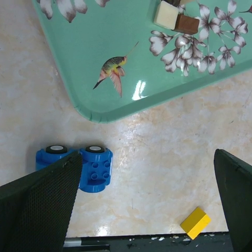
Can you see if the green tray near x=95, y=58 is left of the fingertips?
Yes
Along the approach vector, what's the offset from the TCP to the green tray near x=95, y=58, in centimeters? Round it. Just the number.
16
